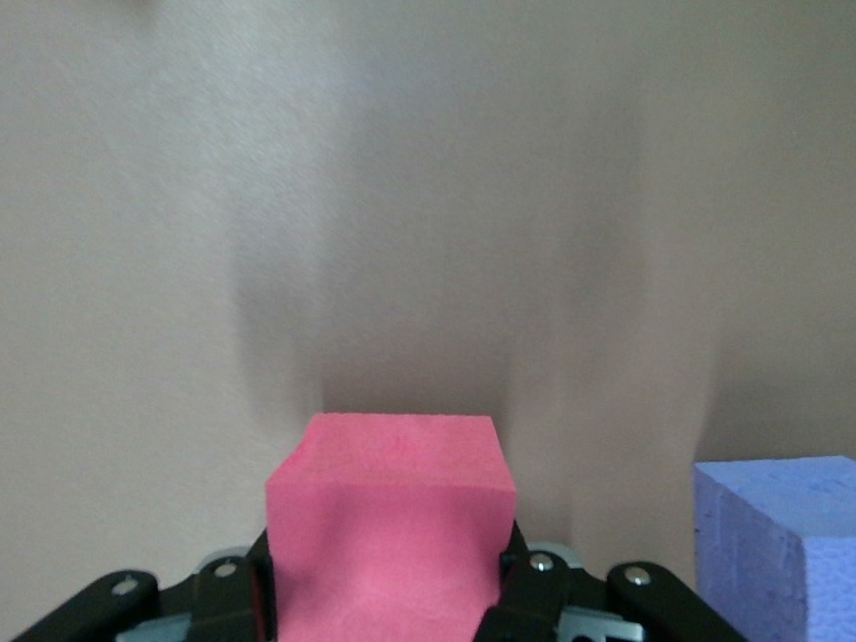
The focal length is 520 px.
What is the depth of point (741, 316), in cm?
19.8
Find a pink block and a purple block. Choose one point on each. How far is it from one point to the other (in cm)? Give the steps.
Pink block: at (391, 507), depth: about 11.7 cm
Purple block: at (773, 518), depth: about 15.5 cm
Difference across the image: about 11.4 cm
Depth difference = 15.5 - 11.7 = 3.8 cm
Straight-line distance = sqrt(difference across the image^2 + depth difference^2) = sqrt(11.4^2 + 3.8^2) = 12.0 cm
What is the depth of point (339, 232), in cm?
18.2
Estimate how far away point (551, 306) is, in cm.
19.1
